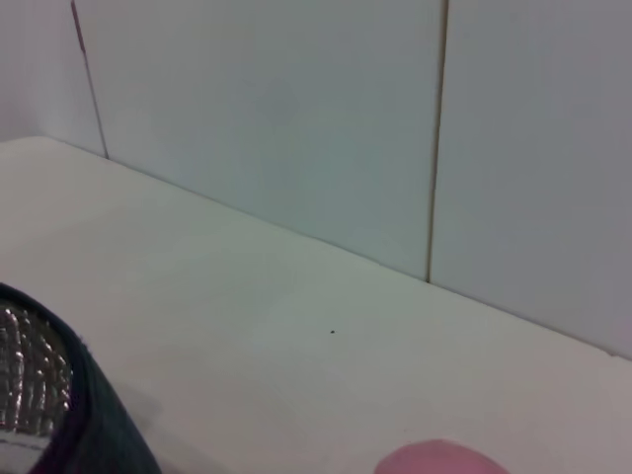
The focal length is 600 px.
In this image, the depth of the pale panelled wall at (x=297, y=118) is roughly 39.4 cm.
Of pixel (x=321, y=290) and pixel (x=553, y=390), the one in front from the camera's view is pixel (x=553, y=390).
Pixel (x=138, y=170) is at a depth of 56.6 cm.
